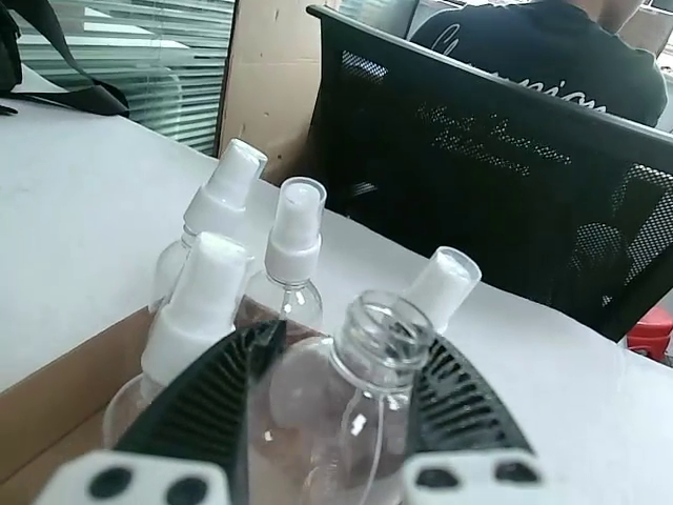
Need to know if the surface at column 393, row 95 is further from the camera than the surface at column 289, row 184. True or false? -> true
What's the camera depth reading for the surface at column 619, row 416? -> approximately 15 inches
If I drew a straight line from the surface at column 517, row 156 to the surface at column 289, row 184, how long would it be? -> approximately 15 inches
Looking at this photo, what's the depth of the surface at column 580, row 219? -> approximately 19 inches
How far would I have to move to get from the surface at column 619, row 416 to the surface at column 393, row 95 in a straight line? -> approximately 15 inches
